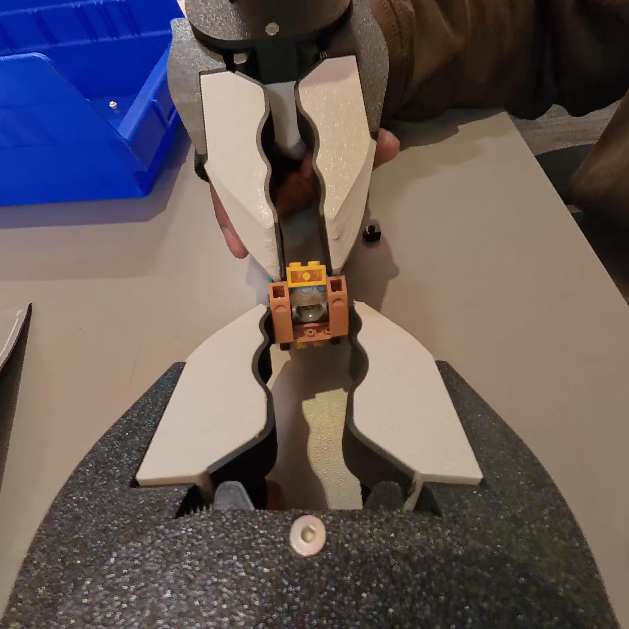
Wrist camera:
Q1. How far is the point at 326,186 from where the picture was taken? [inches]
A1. 4.8

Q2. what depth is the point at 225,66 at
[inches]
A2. 5.3

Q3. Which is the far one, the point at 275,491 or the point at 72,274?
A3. point at 72,274

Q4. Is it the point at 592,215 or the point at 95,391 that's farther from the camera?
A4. point at 592,215

